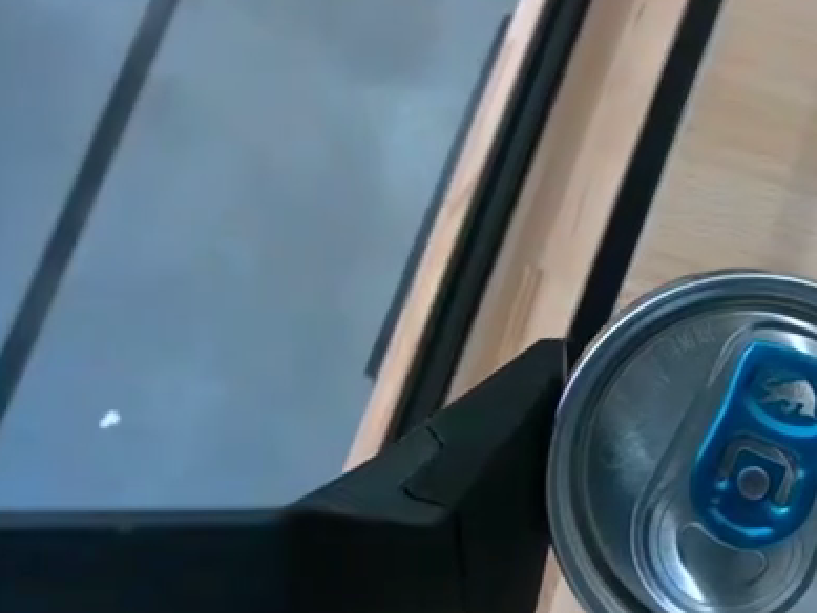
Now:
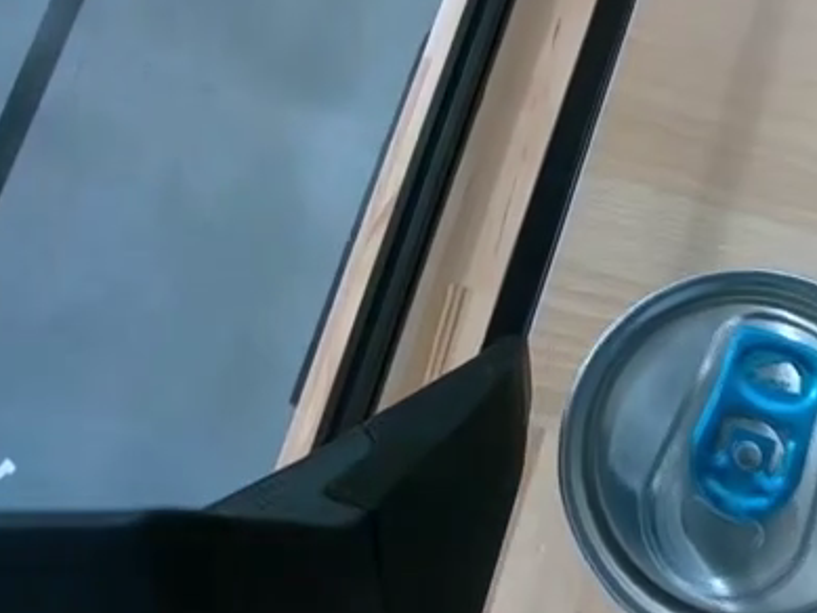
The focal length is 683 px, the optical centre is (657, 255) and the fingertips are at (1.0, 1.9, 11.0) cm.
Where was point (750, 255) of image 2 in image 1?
out of view
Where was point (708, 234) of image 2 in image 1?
[799, 223]
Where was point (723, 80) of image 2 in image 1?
out of view
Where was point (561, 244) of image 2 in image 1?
[648, 229]
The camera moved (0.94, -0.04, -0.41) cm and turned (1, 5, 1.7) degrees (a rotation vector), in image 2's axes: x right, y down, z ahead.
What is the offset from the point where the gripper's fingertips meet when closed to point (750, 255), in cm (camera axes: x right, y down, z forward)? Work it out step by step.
In image 1: out of view, so can't triangulate
Depth ≈ 23.3 cm
Right of the camera = (x − centre x) × depth ÷ focal length = (750 − 657) × 23.3 ÷ 683 = 3.2 cm
Down from the camera = (y − centre y) × depth ÷ focal length = (255 − 255) × 23.3 ÷ 683 = 0.0 cm
From the fingertips = (right, down, depth) − fingertips = (3.2, 0.0, 23.3) − (1.0, 1.9, 11.0) = (2.2, -1.9, 12.3) cm
Would closing now pinch that exact spot? no
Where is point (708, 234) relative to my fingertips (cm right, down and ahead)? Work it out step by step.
In image 1: (799, 223)
Lens distortion: small
Without the rotation = (799, 223) rotated by (-1, -5, -1.7) degrees = (737, 232)
Shift in x = 737 − 708 = 29 px
Pixels from centre = 737 − 657 = 80 px
Depth = (focal length × move right − pixels from centre × move ahead) ÷ shift = (683 × 0.94 − 80 × (-0.41)) ÷ 29 = (642.02 − (-32.8)) ÷ 29 = 674.82 ÷ 29 = 23.3 cm
Right of the camera = (x − centre x) × depth ÷ focal length = (708 − 657) × 23.3 ÷ 683 = 1.7 cm
Down from the camera = (y − centre y) × depth ÷ focal length = (234 − 255) × 23.3 ÷ 683 = -0.7 cm
From the fingertips = (right, down, depth) − fingertips = (1.7, -0.7, 23.3) − (1.0, 1.9, 11.0) = (0.7, -2.6, 12.3) cm
Would closing now pinch that exact spot? no
